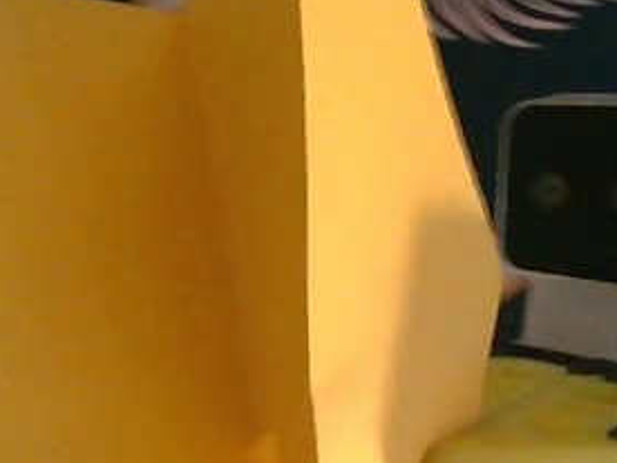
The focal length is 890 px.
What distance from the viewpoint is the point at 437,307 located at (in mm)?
142

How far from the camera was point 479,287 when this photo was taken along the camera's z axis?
0.496 feet

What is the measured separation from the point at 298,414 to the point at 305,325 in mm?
16

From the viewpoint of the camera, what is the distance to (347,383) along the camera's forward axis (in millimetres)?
128

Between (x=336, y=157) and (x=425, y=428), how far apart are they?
1.99 inches

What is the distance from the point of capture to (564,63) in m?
0.695

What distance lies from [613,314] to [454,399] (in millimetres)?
87

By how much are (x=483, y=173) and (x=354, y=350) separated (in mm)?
597

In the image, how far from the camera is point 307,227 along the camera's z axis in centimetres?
11.8

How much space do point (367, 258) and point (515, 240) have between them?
10.9cm

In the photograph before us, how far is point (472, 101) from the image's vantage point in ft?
2.340

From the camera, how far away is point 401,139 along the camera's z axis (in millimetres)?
129

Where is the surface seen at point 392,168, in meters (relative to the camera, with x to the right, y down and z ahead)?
(0.011, -0.009, 0.128)

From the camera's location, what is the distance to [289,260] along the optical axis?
123mm

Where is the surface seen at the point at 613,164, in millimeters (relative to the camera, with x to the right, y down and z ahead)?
(68, -15, 213)

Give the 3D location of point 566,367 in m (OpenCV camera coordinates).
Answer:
(0.056, 0.030, 0.199)

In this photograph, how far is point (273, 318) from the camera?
0.430 ft

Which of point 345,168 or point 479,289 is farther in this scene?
point 479,289

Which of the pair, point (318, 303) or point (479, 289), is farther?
point (479, 289)
